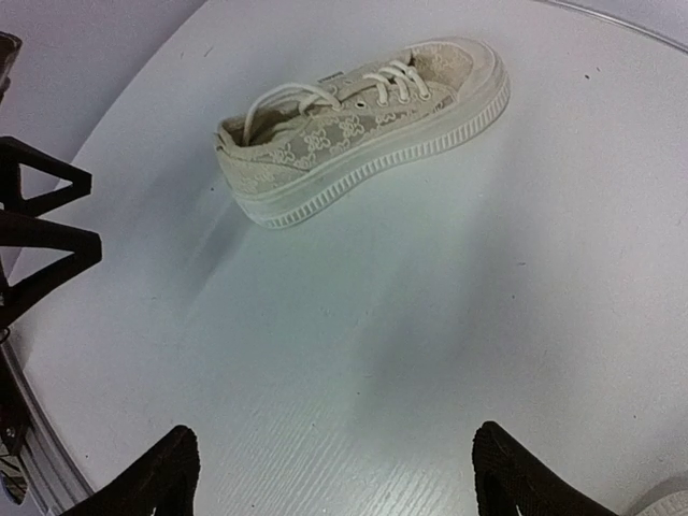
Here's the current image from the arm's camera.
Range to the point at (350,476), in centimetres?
21.7 centimetres.

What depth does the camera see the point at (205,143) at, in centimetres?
37.4 centimetres.

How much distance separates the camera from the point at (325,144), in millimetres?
245 millimetres.

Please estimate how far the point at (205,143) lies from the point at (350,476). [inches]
13.7 inches.

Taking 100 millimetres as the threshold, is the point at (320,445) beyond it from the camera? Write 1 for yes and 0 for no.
1

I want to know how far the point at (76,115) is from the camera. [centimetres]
46.8 centimetres.

